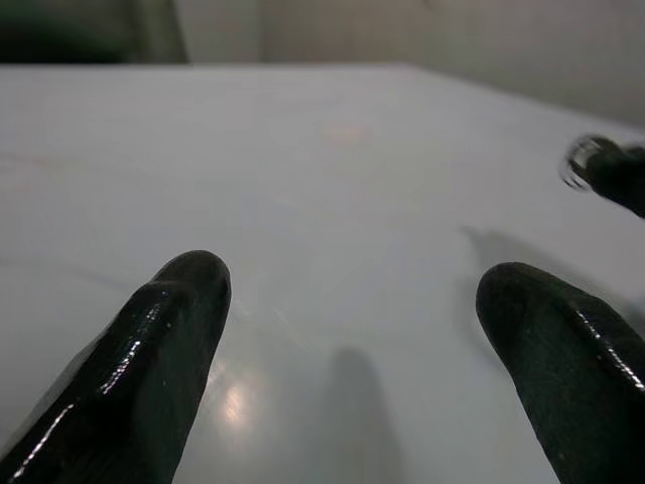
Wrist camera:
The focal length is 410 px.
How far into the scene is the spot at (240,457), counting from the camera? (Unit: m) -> 0.119
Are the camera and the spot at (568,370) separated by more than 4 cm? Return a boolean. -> True
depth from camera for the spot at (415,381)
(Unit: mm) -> 149
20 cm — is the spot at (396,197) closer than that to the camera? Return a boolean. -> False
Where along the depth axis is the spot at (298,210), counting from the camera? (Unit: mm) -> 258
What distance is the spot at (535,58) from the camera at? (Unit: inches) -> 33.2
